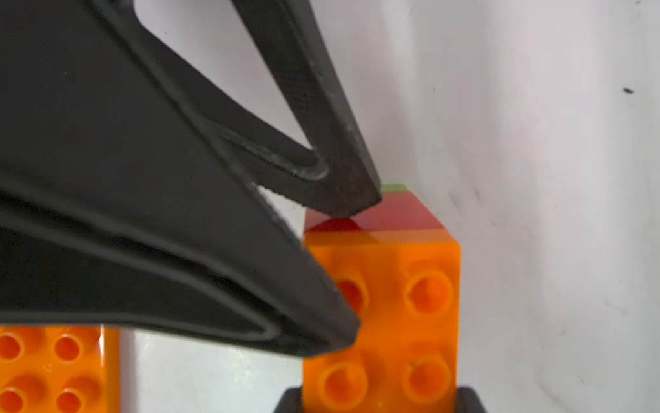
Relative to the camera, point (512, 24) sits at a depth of 12.8 cm.
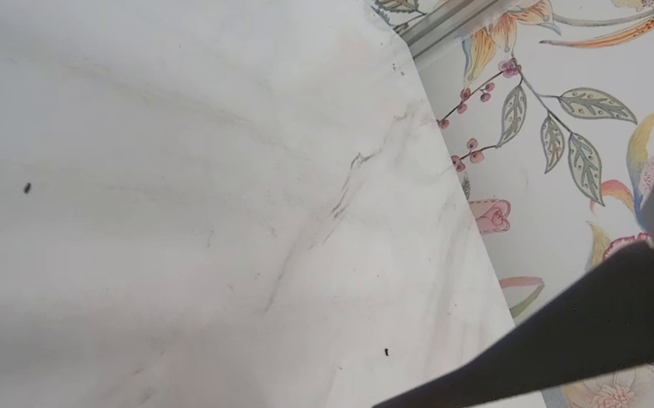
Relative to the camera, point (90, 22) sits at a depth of 20.1 cm.
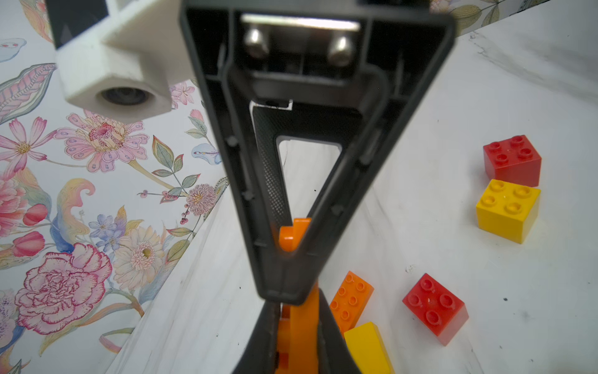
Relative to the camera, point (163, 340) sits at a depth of 39.3 cm.
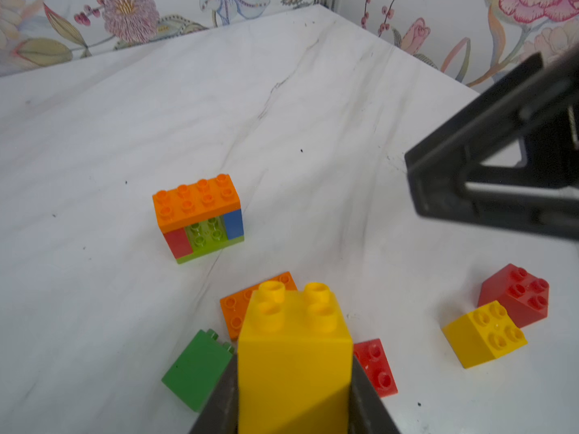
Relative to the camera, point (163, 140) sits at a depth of 34.1 cm.
